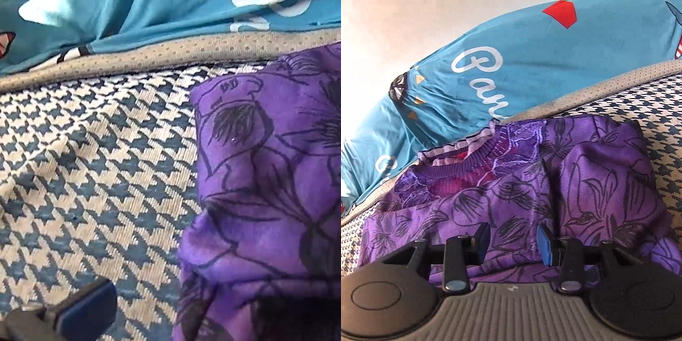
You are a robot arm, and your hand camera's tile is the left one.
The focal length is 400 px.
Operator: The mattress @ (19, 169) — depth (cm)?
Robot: 27.6 cm
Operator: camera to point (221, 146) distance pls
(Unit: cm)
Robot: 21.1 cm
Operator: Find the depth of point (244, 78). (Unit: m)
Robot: 0.248 m
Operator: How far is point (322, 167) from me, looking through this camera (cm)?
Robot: 19.1 cm
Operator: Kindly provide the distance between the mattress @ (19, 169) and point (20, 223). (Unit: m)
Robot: 0.046 m
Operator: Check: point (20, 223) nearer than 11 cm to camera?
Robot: no
